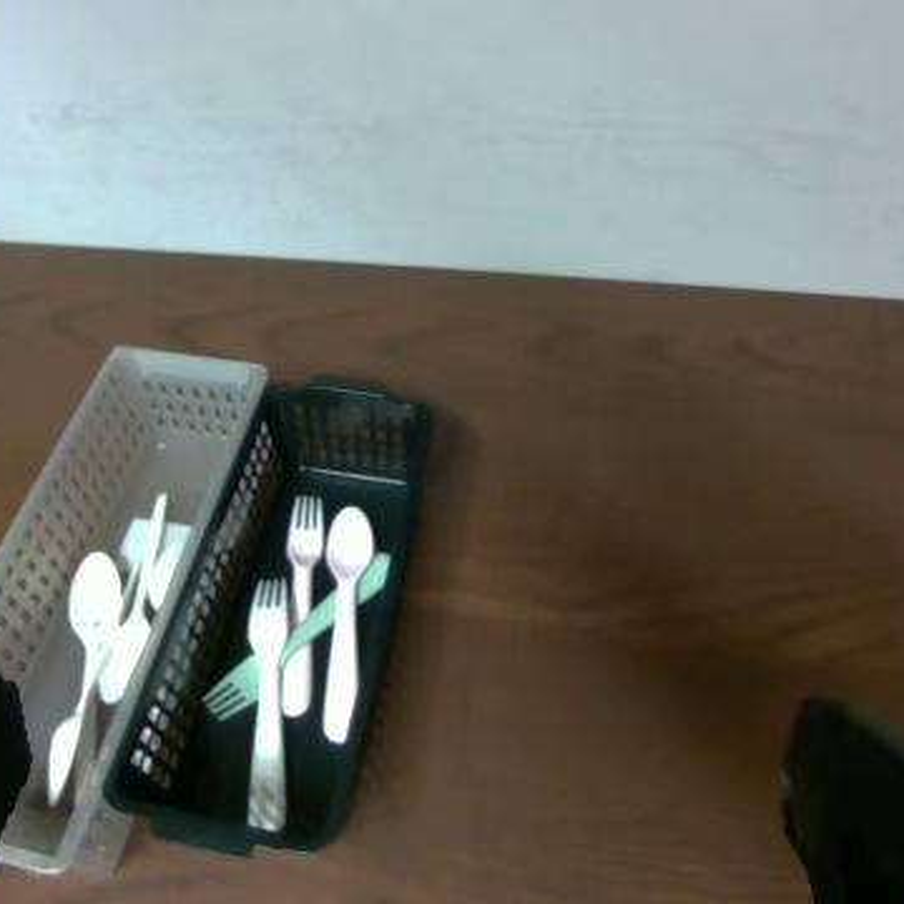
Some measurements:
the black basket located at (x=337, y=438) measured width ... 0.130 m
the black basket located at (x=337, y=438) max extent ... 0.297 m
distance from camera to the white fork located at (x=302, y=543) ... 0.584 m
